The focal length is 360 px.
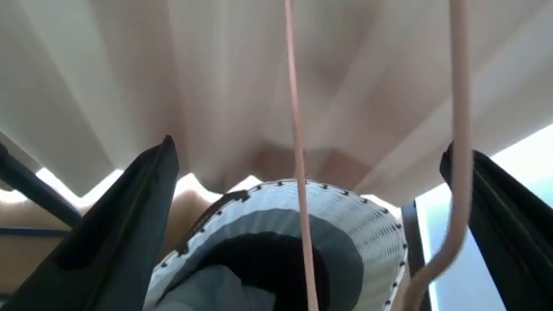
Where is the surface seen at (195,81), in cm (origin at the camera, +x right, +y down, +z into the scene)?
(-13.5, -12.4, 62.3)

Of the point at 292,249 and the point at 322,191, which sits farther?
the point at 292,249

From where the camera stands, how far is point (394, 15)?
50.9 centimetres

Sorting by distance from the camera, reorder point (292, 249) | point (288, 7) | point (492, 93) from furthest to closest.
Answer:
point (292, 249), point (492, 93), point (288, 7)

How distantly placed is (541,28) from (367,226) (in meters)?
0.44

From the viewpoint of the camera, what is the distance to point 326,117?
30.51 inches

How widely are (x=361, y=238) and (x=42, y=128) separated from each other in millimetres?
689

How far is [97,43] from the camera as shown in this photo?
0.51m

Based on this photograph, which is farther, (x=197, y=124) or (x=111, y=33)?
(x=197, y=124)

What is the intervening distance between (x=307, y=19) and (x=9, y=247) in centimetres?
89.9

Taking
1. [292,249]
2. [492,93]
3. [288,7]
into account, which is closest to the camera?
[288,7]

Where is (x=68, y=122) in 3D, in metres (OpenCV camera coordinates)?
(-0.404, -0.063, 0.720)

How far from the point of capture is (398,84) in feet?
2.16

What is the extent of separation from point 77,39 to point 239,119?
32.4cm

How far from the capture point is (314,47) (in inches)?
22.27

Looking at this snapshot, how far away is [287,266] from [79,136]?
59.4cm

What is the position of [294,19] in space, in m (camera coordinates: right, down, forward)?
(0.025, -0.185, 0.504)

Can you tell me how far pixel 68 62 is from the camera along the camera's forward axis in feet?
1.79

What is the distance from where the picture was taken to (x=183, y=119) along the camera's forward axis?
74.4 centimetres

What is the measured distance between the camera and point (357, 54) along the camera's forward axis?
590 millimetres

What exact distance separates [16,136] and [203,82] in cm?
43.4

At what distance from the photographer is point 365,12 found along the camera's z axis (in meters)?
0.50
